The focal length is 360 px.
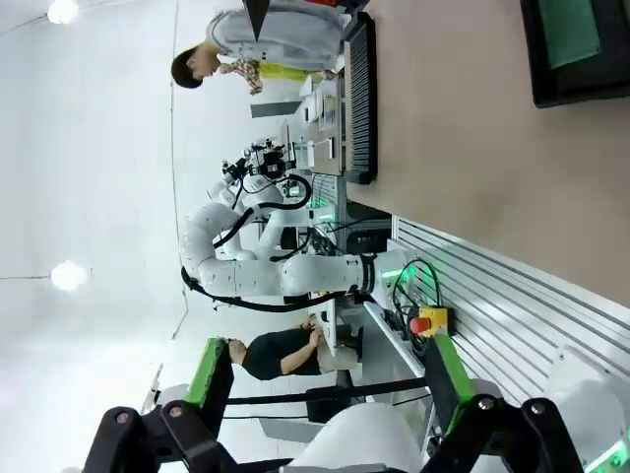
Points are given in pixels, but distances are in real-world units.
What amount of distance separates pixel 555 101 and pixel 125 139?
586.8cm

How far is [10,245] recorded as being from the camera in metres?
4.615

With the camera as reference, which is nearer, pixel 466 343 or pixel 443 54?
pixel 443 54

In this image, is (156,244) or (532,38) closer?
(532,38)

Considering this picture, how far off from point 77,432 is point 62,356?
1774mm

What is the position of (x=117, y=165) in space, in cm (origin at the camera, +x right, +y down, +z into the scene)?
(-318.5, -126.5, 497.5)

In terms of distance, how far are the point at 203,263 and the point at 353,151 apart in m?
0.571

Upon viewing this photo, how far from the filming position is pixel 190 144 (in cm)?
518.8

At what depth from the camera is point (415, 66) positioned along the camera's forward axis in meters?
0.631

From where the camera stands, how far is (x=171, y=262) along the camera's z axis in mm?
5605

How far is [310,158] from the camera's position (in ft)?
9.569

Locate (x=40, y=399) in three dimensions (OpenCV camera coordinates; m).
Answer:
(-3.259, 1.839, 2.978)

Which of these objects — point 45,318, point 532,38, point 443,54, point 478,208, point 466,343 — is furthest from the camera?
point 45,318

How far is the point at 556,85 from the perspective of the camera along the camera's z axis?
0.936ft

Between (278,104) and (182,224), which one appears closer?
(278,104)

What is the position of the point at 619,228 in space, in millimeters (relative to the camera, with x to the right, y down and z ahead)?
(278, -15, 238)

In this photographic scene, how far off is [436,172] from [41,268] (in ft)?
21.997

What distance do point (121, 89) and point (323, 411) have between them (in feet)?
17.582

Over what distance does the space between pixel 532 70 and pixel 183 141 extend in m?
5.559

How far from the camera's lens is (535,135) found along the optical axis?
0.345 m

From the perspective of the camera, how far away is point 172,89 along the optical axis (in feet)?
16.021

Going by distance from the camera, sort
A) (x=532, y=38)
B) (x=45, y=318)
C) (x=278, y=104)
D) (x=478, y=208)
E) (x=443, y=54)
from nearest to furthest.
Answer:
1. (x=532, y=38)
2. (x=478, y=208)
3. (x=443, y=54)
4. (x=278, y=104)
5. (x=45, y=318)

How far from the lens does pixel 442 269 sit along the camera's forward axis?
0.887m
